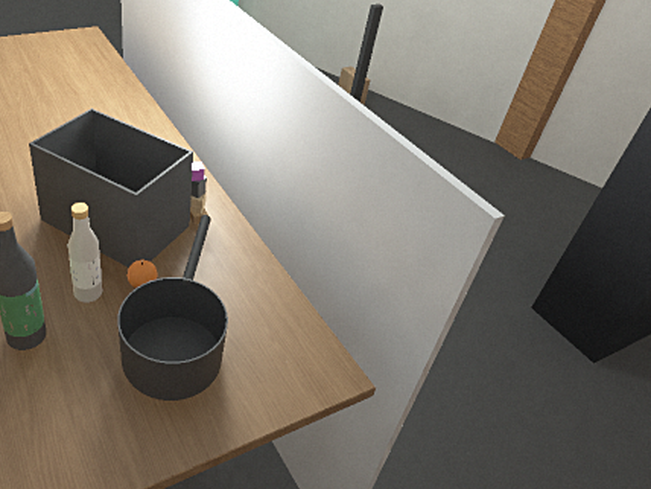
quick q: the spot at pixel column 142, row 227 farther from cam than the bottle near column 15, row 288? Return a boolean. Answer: True
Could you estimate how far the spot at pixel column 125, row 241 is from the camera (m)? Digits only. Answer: 1.209
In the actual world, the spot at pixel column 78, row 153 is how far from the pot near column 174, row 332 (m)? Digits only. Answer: 0.526
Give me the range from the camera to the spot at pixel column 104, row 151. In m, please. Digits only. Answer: 1.373
